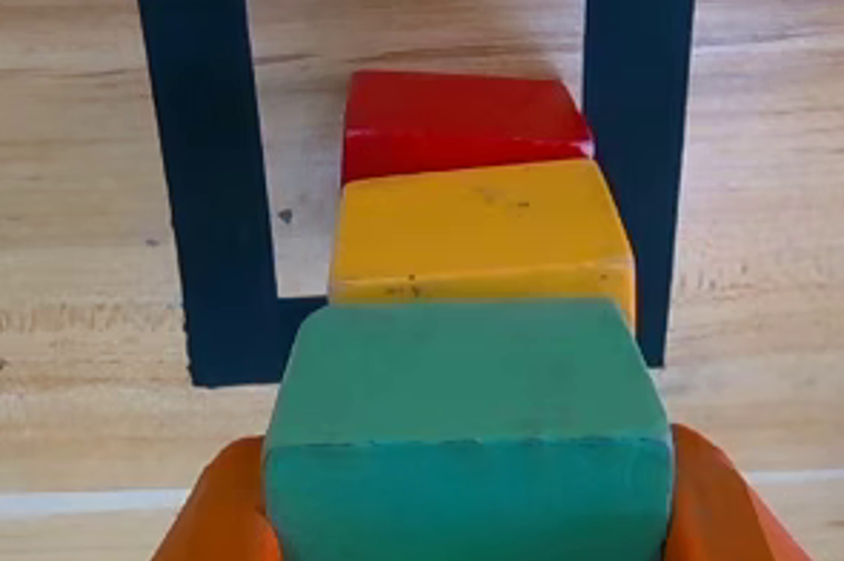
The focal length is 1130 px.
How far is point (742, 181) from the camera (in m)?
0.221
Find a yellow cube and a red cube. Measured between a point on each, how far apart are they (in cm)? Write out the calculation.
Yellow cube: pixel (536, 227), depth: about 15.2 cm
Red cube: pixel (413, 121), depth: about 18.7 cm
Gap in the image plane: about 2.8 cm
Depth gap = 18.7 - 15.2 = 3.5 cm
Straight-line distance = sqrt(gap in the image plane^2 + depth gap^2) = sqrt(2.8^2 + 3.5^2) = 4.5 cm
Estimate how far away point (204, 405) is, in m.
0.249
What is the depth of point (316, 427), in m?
0.114
